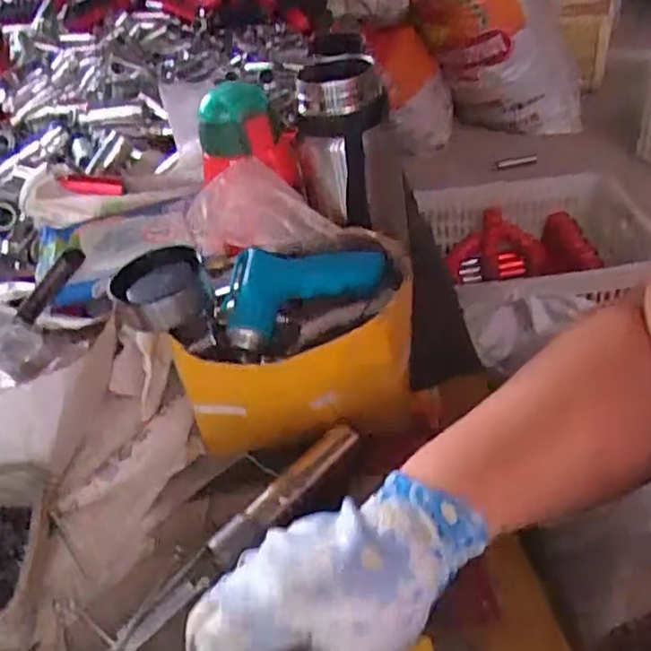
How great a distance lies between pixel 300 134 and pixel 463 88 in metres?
2.33

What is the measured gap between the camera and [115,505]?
47.8cm

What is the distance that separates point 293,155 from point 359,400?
0.639ft

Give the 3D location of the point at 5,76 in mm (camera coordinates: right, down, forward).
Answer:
(-404, -314, 858)

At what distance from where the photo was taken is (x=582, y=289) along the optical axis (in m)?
1.15

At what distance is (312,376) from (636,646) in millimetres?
267

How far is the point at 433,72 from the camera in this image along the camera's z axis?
254.1 cm

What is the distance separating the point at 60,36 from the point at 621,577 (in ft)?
3.64

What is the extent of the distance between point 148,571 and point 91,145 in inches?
18.57

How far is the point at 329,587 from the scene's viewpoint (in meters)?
0.29

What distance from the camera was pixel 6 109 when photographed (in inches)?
33.43

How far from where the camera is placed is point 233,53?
43.19 inches

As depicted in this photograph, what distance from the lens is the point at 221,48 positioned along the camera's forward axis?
1128 mm

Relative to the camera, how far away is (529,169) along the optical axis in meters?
2.50

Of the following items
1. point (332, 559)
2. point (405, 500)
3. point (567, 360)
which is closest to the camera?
point (332, 559)

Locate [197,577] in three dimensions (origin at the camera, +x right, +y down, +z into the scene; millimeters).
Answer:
(-78, 154, 415)

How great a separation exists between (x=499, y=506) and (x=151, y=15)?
111.1 cm

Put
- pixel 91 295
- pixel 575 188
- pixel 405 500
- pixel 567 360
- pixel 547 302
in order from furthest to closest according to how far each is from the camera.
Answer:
pixel 575 188 → pixel 547 302 → pixel 91 295 → pixel 567 360 → pixel 405 500

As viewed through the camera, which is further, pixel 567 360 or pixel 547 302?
pixel 547 302

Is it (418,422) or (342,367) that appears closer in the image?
(342,367)

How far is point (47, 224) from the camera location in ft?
2.07

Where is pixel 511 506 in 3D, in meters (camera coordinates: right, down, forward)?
(0.093, 0.090, 0.338)

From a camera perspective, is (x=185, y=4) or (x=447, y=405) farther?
(x=185, y=4)
